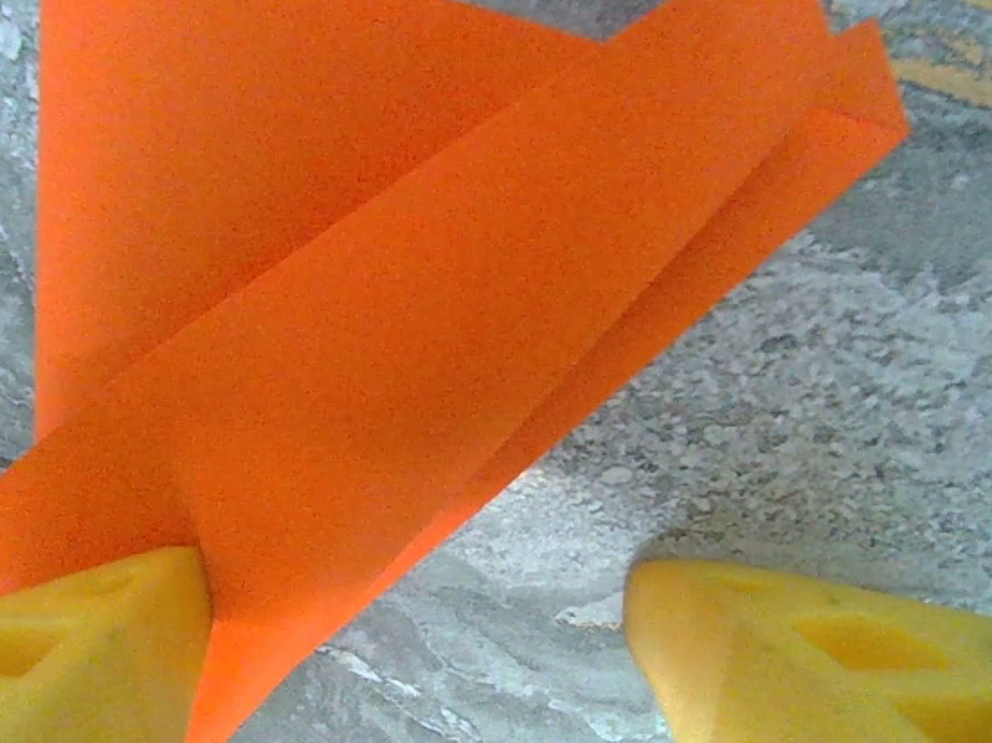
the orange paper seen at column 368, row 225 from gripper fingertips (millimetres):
50
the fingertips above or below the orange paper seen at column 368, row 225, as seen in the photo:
below
